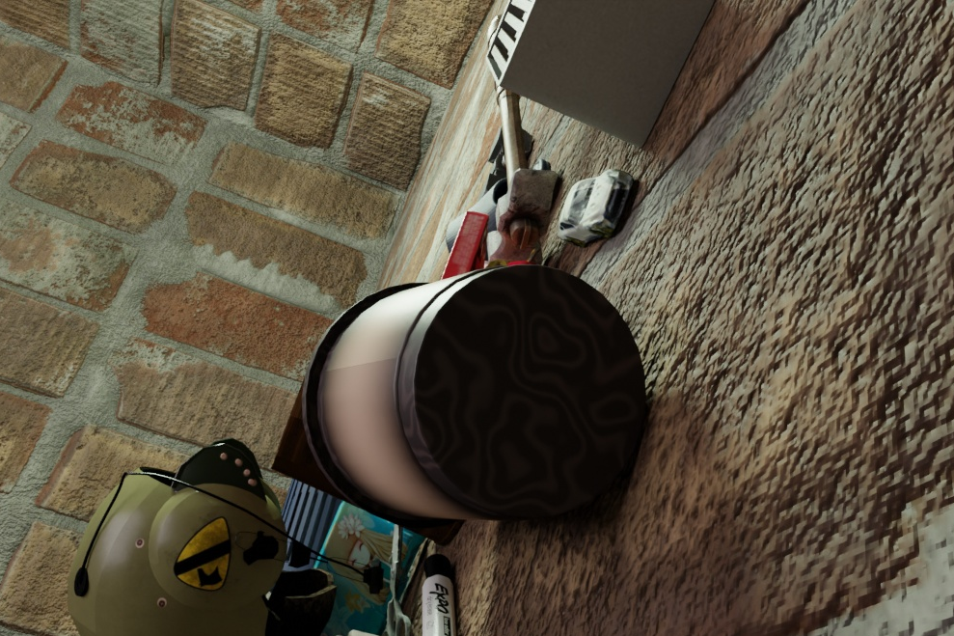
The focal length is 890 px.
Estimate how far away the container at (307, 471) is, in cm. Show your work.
Edge pixels: (289, 414), (451, 541)
Actual size ~ 18.7 cm
Apparent size = sqrt((451 - 289)**2 + (541 - 414)**2) = 206 px
Depth = focal length * actual size / apparent size = 890 * 18.7 / 206 = 80.8 cm
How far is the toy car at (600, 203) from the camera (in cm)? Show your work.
Edge pixels: (562, 205), (631, 204)
Actual size ~ 5.2 cm
Apparent size = sqrt((631 - 562)**2 + (205 - 204)**2) = 69 px
Depth = focal length * actual size / apparent size = 890 * 5.2 / 69 = 67.1 cm
